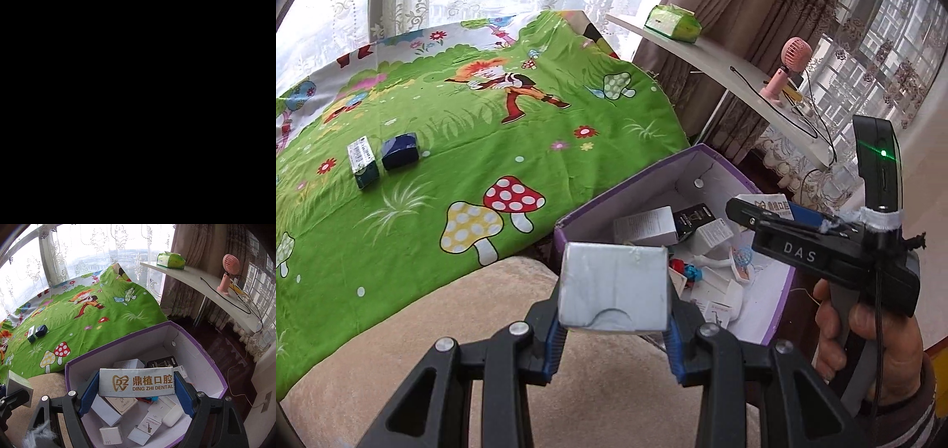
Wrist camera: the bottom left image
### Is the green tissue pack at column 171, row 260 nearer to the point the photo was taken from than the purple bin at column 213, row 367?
No.

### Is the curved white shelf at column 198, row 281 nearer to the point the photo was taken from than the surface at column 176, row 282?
Yes.

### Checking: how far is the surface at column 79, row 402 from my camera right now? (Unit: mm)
62

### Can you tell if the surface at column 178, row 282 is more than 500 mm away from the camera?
Yes.

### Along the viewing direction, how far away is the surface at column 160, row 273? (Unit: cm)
80.6

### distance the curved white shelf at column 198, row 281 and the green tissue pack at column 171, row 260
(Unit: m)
0.186

